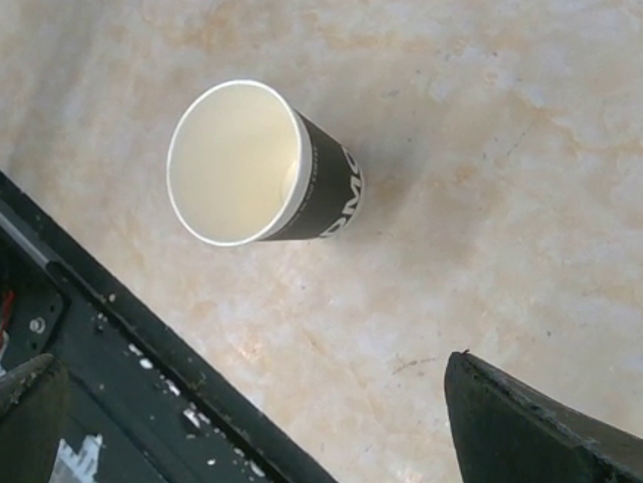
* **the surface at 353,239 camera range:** 42.3 centimetres
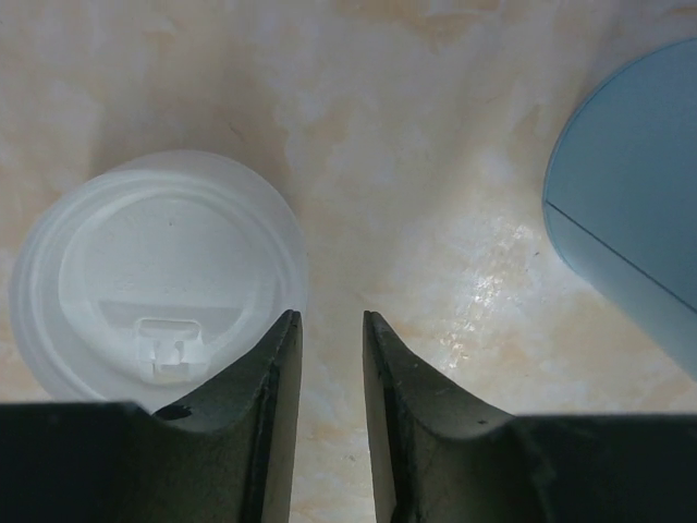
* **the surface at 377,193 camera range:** 19.4 centimetres
